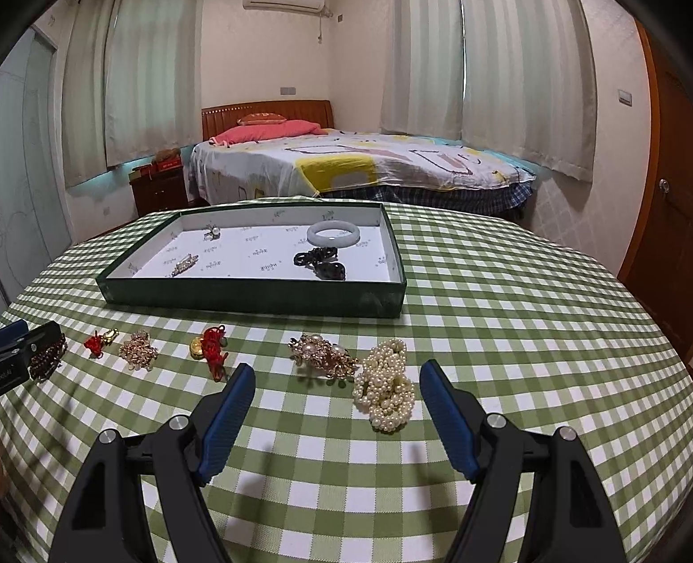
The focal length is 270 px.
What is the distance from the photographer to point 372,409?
0.477 ft

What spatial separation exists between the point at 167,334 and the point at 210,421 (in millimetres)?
176

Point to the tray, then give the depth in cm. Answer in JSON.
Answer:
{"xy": [256, 295], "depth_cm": 21.4}

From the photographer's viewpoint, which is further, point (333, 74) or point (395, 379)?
point (333, 74)

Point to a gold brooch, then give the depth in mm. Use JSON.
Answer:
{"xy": [322, 355], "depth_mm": 174}

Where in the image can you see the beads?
[49, 360]

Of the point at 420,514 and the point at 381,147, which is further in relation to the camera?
the point at 381,147

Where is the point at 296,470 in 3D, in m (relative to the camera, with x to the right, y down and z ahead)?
(-0.026, 0.099, 0.117)

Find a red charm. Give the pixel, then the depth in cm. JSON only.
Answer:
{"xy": [211, 349], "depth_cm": 17.2}

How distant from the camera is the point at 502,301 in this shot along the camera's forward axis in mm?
248

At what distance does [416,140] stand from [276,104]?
157.8 centimetres

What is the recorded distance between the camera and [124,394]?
13.9 centimetres

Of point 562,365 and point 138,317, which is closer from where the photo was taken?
point 562,365

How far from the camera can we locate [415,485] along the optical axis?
0.109 metres

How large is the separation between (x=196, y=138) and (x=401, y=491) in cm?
260.3

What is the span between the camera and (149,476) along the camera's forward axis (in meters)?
0.094

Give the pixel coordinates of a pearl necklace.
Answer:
(387, 384)

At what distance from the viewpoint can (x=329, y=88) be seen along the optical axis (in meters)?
2.462

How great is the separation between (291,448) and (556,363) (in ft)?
0.711

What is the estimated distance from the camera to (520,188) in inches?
46.06

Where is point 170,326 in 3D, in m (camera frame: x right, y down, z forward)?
(-0.157, 0.039, 0.205)

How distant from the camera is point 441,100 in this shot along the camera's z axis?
1476 millimetres
